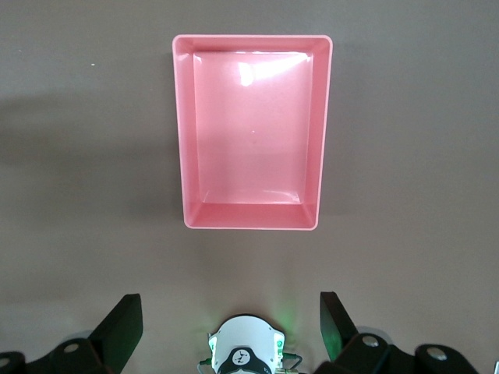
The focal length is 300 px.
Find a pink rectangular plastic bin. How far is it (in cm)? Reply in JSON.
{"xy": [252, 91], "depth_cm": 56.5}
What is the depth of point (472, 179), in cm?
61.1
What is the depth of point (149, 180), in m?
0.626
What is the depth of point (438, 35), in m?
0.526
